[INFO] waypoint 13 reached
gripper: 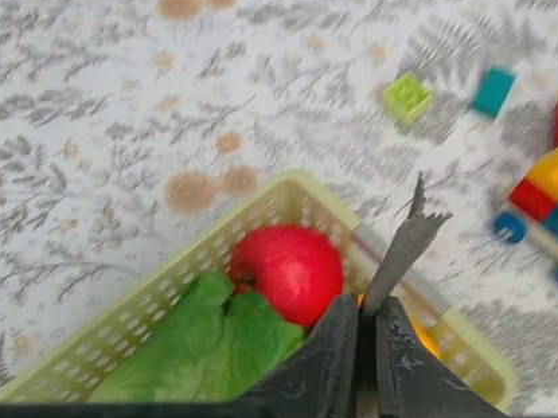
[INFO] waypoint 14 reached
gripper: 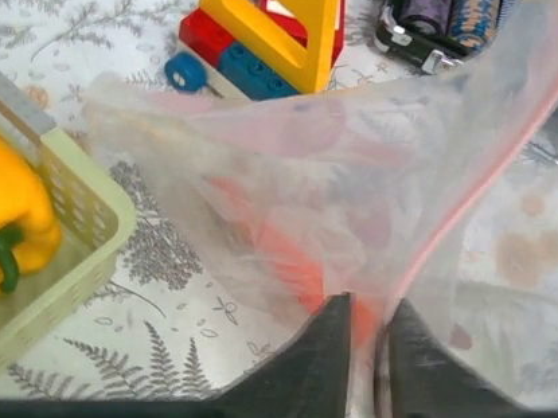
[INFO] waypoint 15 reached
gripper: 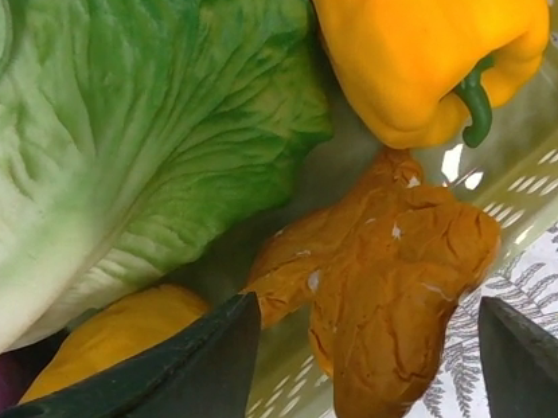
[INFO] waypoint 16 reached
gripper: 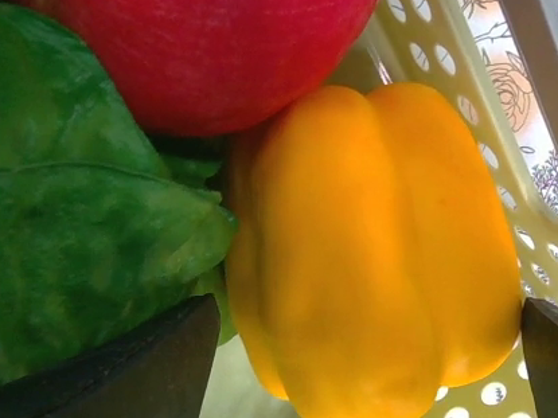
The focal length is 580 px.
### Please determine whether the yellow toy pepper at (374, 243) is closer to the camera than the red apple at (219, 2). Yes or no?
no

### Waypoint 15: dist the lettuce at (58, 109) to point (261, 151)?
2.5 inches

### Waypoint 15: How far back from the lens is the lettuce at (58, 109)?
6.7 inches

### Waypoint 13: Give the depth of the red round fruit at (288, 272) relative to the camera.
14.6 inches

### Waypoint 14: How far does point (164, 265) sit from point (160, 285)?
0.5 inches

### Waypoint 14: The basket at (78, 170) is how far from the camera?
11.6 inches

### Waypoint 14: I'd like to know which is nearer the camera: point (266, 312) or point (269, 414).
point (269, 414)

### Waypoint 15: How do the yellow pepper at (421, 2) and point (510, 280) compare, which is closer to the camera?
the yellow pepper at (421, 2)

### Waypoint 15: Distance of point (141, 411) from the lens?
3.2 inches

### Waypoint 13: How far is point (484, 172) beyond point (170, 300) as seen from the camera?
3.6 inches

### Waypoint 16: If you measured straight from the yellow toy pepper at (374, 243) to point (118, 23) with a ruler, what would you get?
2.5 inches

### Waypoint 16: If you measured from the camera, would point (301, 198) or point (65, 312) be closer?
point (65, 312)

